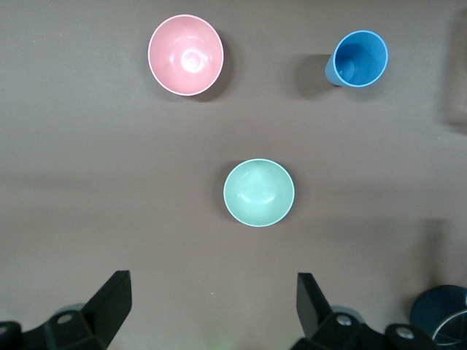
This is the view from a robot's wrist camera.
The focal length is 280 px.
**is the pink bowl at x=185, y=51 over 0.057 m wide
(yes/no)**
yes

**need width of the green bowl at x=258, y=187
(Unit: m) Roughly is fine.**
0.14 m

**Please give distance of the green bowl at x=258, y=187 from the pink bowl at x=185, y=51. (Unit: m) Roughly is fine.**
0.30 m

